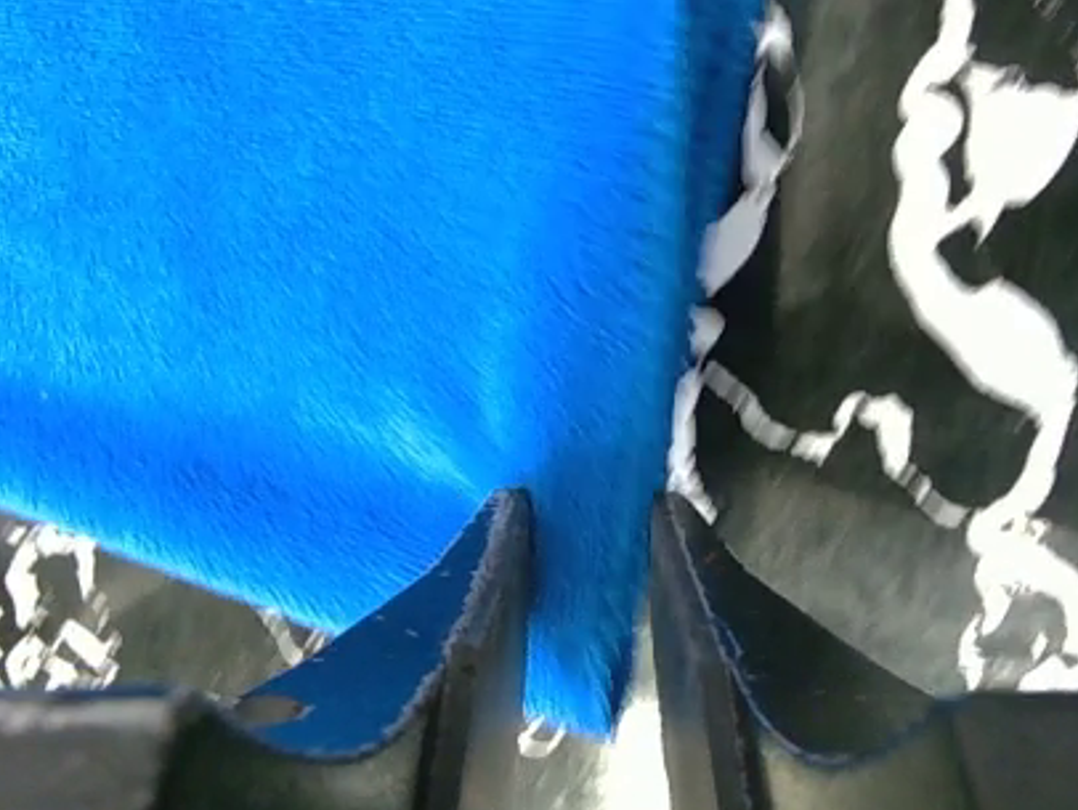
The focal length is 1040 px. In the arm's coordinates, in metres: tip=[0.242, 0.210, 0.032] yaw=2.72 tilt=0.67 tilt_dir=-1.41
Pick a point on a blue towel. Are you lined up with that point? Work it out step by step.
Blue towel: at (245, 107)
Going straight down, the gripper lands at: (592, 514)
Error right in the image ≈ -0.050 m
Error up in the image ≈ 0.056 m
Image right, in the arm's axes = (cos(yaw), sin(yaw)) = (cos(2.72), sin(2.72)) = (-0.912, 0.409)
Image up, in the arm's axes = (-sin(yaw), cos(yaw)) = (-0.409, -0.912)
Move = error right · image right + error up · image up = -0.050 · (-0.912, 0.409) + 0.056 · (-0.409, -0.912) = (0.023, -0.072) m
New position = tip + move = (0.242, 0.210) + (0.023, -0.072) = (0.265, 0.138) m
Distance to move = √(0.023² + (-0.072)²) = 0.076 m
Lined up (within 0.02 m)? 0.076 ≥ 0.02, so no
